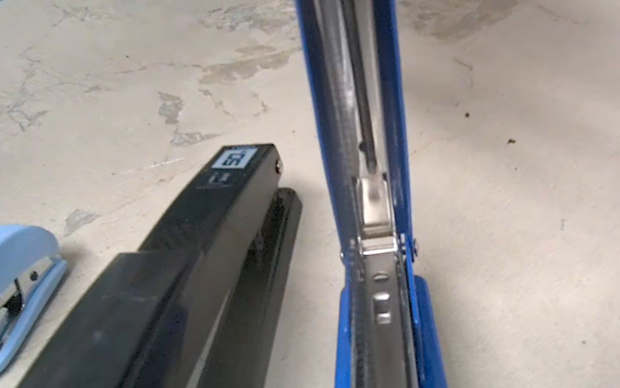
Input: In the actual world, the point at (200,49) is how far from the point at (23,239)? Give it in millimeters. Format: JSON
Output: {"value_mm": 203}
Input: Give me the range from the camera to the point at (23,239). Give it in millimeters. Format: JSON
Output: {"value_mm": 225}
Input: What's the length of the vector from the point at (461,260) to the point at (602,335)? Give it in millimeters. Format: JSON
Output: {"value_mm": 58}
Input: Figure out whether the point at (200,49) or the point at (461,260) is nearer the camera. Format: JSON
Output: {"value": "point at (461,260)"}
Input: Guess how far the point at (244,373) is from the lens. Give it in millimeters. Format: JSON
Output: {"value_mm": 170}
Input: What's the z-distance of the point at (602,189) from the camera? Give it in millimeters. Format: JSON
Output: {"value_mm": 203}
